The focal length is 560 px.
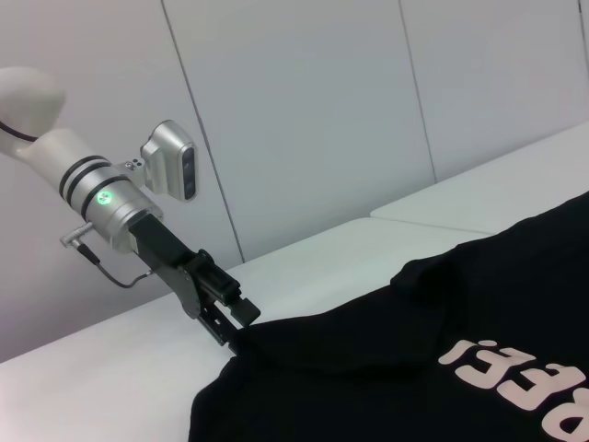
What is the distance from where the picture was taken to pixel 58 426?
524 mm

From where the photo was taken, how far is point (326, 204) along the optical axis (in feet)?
3.201

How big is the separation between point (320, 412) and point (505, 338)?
0.159m

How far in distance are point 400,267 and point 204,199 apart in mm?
362

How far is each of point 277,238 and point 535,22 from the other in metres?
0.659

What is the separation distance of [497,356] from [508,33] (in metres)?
0.838

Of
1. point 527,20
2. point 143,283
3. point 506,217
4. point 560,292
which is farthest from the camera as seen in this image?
point 527,20

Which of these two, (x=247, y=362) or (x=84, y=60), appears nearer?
(x=247, y=362)

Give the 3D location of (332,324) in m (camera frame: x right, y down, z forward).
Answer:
(0.031, 0.097, 0.530)

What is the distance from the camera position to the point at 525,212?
2.427 ft

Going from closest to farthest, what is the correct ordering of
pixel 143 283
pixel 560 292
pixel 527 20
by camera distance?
1. pixel 560 292
2. pixel 143 283
3. pixel 527 20

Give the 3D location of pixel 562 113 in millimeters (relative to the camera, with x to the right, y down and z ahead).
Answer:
(536, -222, 1150)

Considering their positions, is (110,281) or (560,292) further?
(110,281)

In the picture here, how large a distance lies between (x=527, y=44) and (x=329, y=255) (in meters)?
0.635

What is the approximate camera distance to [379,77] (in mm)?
984

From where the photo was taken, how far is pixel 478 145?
3.559 ft

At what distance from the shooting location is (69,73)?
0.794m

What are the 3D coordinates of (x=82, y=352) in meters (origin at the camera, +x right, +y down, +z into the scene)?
(-0.268, 0.160, 0.691)

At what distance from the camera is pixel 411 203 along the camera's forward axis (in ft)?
3.096

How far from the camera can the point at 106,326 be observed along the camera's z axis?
30.01 inches

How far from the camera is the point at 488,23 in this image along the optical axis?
1.052 metres

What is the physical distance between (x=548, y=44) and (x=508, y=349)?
2.888ft
